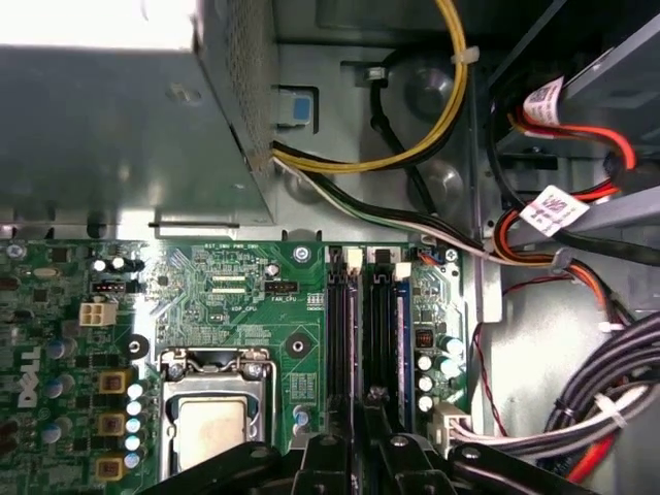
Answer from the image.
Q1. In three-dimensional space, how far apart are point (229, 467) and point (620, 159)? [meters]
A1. 0.149 meters.

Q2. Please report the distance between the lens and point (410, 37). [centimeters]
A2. 21.2 centimeters.

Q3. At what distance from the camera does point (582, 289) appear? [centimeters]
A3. 22.2 centimeters.

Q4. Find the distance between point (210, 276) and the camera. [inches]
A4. 7.6 inches.

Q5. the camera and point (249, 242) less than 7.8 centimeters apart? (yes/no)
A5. No.

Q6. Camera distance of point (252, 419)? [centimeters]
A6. 18.3 centimeters.

